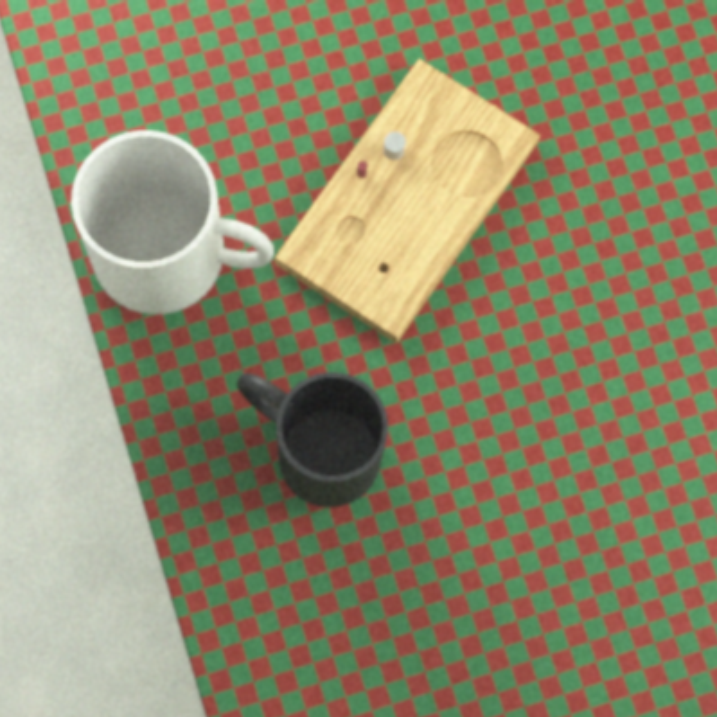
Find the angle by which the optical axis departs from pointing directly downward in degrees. 15°
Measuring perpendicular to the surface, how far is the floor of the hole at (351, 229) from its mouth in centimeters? 0.4 cm
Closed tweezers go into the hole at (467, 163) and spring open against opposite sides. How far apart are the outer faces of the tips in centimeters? 4.8 cm
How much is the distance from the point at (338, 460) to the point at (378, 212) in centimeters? 16.9 cm
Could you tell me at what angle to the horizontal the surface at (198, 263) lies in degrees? 90°
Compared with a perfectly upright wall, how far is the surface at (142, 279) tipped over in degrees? 0°
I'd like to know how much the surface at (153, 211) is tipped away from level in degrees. 0°
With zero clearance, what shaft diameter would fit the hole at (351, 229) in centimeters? 2.0 cm
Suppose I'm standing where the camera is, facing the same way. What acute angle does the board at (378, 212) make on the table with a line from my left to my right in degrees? 56°
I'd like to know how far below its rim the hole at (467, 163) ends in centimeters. 0.5 cm
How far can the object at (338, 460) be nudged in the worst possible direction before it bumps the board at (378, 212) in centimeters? 5.5 cm
